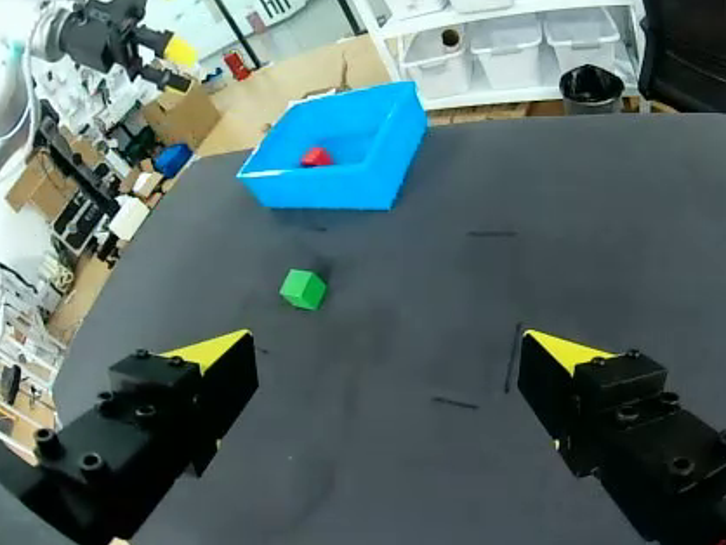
### Quick one: depth of the surface at (480, 68)? Answer in millimetres. No need to be exact.
1377

### Which of the surface at (382, 266) and the surface at (304, 115) is at the front, depth-wise?
surface at (382, 266)

### How far is it from the surface at (198, 382) over to the surface at (382, 266)? Answer in millimetres. No need to be exact.
295

### What's the distance to the surface at (198, 382) from the camera position? Answer in millimetres. No need to be exact.
82

### Work out how far the surface at (270, 115) is from the camera's viewpoint. Answer in millimetres. No need to be exact.
2506

